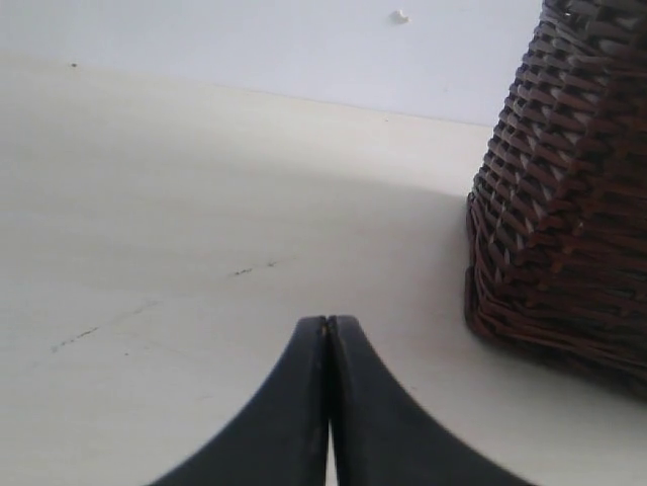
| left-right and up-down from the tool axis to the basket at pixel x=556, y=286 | Right by 6.3 in, down by 3.6 in. |
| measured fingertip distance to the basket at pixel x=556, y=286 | 10.9 in. |
